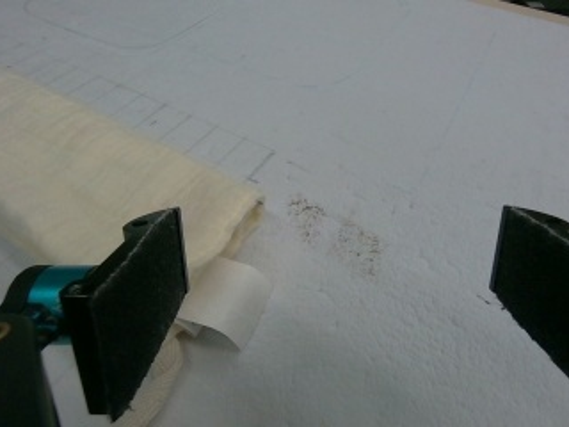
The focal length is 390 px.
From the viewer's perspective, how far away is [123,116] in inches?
8.98

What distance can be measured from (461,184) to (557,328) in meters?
0.129

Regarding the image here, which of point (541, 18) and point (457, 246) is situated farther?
point (541, 18)

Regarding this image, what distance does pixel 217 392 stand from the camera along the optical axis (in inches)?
5.21

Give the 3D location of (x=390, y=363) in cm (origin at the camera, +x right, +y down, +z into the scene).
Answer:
(3.8, 5.4, 13.8)

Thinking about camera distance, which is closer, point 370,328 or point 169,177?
point 370,328

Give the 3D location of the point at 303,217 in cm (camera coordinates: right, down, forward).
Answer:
(0.9, 0.2, 18.0)

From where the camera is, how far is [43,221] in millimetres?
164

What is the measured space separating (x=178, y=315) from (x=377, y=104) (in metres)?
0.171

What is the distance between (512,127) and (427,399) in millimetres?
172

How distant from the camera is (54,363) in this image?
12.9 centimetres

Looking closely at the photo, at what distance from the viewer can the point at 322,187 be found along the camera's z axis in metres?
0.192

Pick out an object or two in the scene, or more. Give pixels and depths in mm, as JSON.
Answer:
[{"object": "white label", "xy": [228, 298], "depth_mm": 149}]

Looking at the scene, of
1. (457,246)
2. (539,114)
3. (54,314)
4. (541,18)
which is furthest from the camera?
(541,18)

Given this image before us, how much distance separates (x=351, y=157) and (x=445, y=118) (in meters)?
0.071

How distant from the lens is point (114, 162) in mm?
185

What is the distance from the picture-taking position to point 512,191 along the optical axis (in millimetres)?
191

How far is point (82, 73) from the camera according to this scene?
0.257 meters
